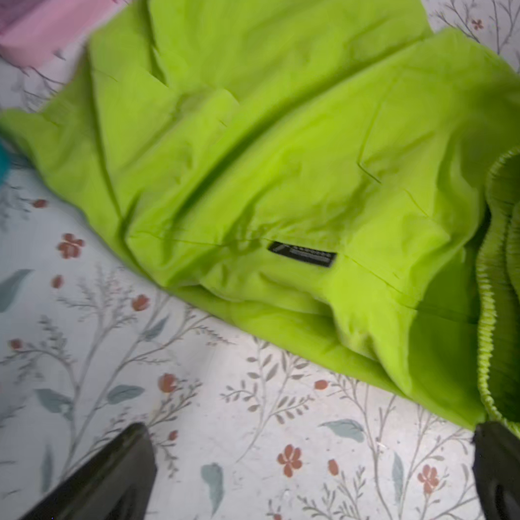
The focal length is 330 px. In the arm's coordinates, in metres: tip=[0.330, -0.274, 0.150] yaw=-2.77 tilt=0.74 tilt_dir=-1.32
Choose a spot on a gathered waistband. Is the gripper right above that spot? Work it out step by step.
Gathered waistband: pixel (518, 284)
Going straight down, the gripper lands at: (289, 384)
Error right in the picture ≈ 0.135 m
Error up in the picture ≈ 0.056 m
Picture right, in the arm's axes = (cos(yaw), sin(yaw)) = (cos(-2.77), sin(-2.77)) = (-0.932, -0.363)
Picture up, in the arm's axes = (-sin(yaw), cos(yaw)) = (0.363, -0.932)
Move = error right · picture right + error up · picture up = 0.135 · (-0.932, -0.363) + 0.056 · (0.363, -0.932) = (-0.105, -0.101) m
New position = tip + move = (0.330, -0.274) + (-0.105, -0.101) = (0.225, -0.375) m
Length of the move = √((-0.105)² + (-0.101)²) = 0.146 m
Lined up (within 0.02 m)? 0.146 ≥ 0.02, so no
